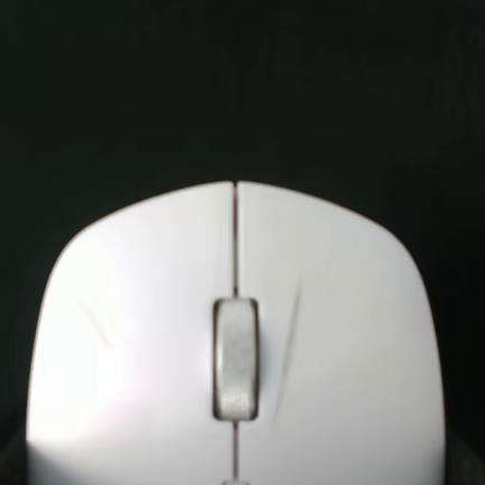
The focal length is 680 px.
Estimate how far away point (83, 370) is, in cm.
9.3
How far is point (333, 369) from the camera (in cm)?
9.2
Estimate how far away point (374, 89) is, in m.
0.145
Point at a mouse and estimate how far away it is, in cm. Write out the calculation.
Location: (236, 348)
Edge pixels: (34, 346), (437, 346)
Apparent size = 437 - 34 = 403 px
Real size ≈ 5.7 cm
Distance from the camera = focal length * real size / apparent size = 680 * 5.7 / 403 = 9.6 cm
